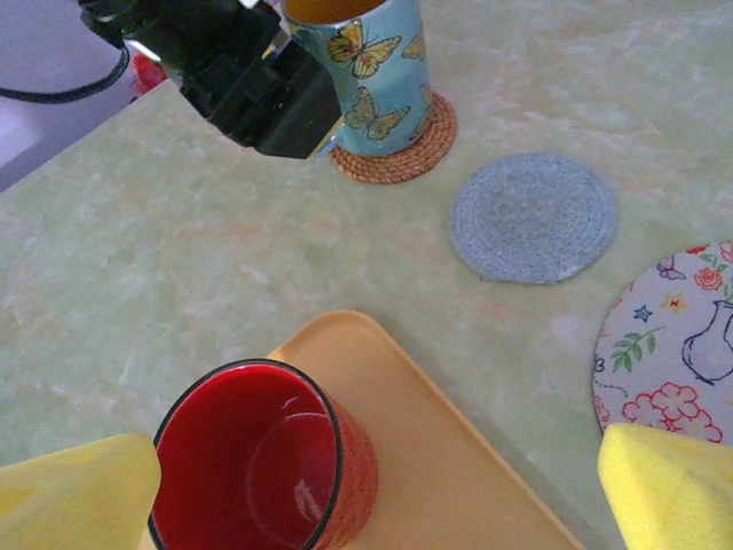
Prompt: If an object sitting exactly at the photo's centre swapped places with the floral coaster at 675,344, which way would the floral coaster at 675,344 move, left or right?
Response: left

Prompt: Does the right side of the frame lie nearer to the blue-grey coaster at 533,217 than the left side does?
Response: yes

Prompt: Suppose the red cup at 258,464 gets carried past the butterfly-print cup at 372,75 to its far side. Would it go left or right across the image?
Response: right

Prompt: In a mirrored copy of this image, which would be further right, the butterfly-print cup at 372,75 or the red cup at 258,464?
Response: the red cup

